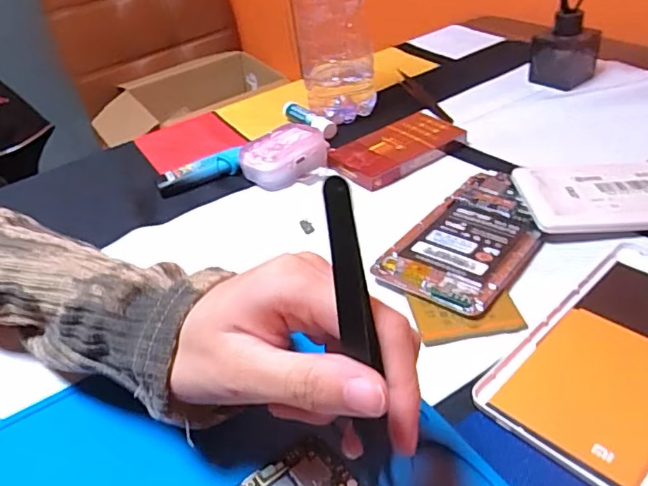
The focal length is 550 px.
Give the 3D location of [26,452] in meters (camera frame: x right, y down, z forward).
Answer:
(-0.146, 0.103, 0.268)

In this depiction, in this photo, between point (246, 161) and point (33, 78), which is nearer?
point (246, 161)

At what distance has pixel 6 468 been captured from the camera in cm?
26.4

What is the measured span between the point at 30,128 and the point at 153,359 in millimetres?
832

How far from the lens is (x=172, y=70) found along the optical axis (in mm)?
1281

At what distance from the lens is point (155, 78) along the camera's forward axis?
4.187 feet

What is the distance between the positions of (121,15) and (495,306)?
4.003 feet

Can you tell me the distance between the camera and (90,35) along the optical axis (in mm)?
1221

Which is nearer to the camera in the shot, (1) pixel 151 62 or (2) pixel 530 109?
(2) pixel 530 109

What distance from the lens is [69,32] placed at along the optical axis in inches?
47.84

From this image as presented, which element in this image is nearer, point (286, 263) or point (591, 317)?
point (286, 263)

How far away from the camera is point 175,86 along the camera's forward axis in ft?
4.22

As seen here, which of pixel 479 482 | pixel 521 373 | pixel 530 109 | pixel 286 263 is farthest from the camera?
pixel 530 109

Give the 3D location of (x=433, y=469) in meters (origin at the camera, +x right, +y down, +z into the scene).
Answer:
(0.046, 0.096, 0.235)

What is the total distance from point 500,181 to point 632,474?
21.8 centimetres

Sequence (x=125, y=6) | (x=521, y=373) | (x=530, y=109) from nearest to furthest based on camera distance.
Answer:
(x=521, y=373) < (x=530, y=109) < (x=125, y=6)

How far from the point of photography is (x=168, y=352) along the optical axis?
206mm

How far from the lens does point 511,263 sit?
320 mm

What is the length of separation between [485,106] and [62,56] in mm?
1085

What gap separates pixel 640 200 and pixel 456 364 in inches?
6.62

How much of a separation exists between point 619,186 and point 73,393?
354 millimetres

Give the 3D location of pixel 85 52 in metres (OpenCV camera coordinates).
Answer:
(-0.536, -0.427, 1.226)

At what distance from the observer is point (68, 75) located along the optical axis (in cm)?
124.0
